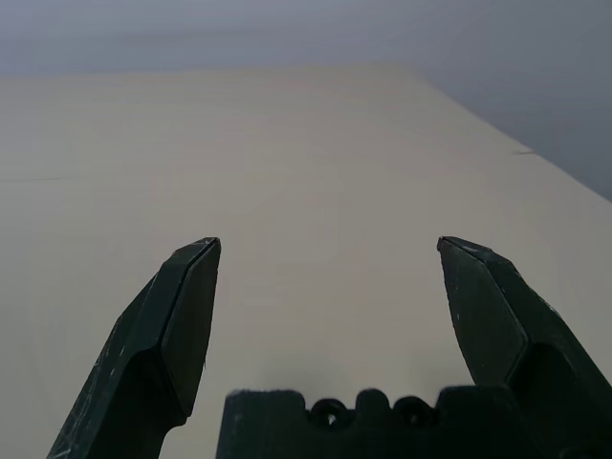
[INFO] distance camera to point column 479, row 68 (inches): 29.5
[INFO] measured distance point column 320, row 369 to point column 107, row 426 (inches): 5.4
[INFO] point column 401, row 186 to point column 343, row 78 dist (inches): 17.1
